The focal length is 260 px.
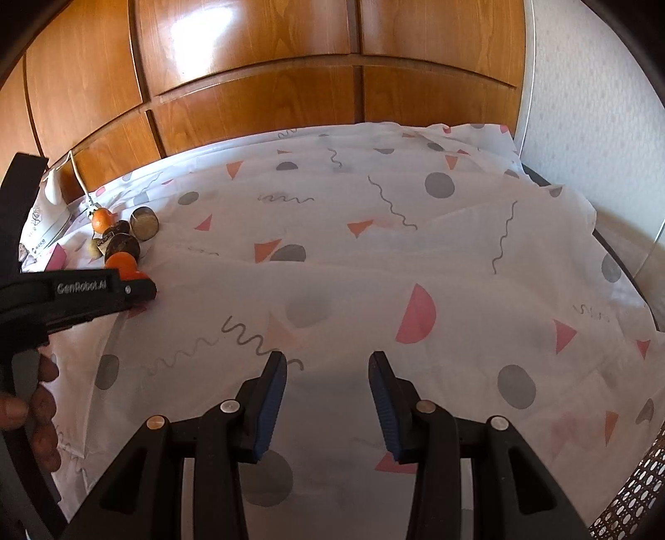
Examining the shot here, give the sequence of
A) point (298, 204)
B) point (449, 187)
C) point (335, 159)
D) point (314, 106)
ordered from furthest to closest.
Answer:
point (314, 106) → point (335, 159) → point (298, 204) → point (449, 187)

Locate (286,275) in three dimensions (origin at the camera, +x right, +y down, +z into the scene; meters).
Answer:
(-0.030, -0.011, 0.188)

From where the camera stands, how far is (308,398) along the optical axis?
0.409 ft

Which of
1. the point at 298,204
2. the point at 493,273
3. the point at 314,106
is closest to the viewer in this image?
the point at 493,273

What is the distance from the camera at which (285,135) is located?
1.264 feet

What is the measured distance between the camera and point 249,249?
21.5 cm

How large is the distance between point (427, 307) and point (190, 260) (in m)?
0.203

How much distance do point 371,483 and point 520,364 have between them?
0.115m

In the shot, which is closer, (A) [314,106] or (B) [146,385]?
(B) [146,385]

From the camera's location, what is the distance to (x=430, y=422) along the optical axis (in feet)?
0.222

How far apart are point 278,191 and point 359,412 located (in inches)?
9.85

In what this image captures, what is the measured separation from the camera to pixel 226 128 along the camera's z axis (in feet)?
1.219

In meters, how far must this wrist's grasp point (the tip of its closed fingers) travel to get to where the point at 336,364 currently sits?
0.009

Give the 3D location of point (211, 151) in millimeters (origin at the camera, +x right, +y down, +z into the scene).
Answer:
(-207, -248, 375)

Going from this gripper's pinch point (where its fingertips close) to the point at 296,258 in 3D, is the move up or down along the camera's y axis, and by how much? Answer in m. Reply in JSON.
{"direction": "up", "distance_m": 0.061}

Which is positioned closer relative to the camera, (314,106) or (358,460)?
(358,460)

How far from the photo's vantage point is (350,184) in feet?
0.881

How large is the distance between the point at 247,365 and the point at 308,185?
220 millimetres

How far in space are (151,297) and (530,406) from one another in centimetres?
27.7

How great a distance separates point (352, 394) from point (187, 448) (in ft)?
0.281

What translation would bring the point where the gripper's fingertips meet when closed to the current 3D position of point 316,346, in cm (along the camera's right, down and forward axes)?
(-0.7, -0.4, 1.6)

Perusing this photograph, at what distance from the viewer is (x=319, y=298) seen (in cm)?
17.0

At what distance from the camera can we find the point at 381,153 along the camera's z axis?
30.0cm

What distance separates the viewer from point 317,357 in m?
0.141

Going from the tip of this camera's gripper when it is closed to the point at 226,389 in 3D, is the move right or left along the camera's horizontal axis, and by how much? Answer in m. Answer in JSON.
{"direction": "left", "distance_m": 0.059}

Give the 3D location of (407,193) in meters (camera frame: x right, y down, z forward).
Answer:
(0.080, -0.095, 0.231)

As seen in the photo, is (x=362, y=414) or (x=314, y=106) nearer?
(x=362, y=414)
